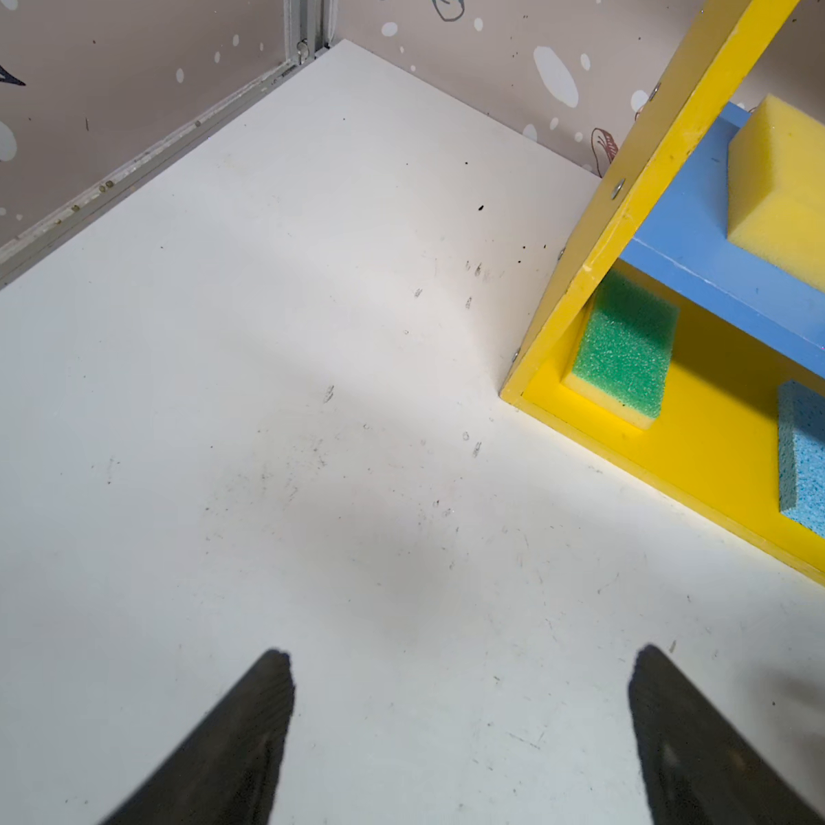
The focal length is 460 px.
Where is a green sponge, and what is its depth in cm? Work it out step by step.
Location: (623, 356)
Edge pixels: (582, 334), (668, 364)
Apparent span = sqrt((668 - 582)^2 + (364 - 334)^2) = 91 px
Actual span: about 6.9 cm
Distance from the camera = focal length * actual span / apparent span = 460 * 6.9 / 91 = 34.9 cm
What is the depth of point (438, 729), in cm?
22.1
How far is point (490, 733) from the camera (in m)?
0.226
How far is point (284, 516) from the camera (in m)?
0.248
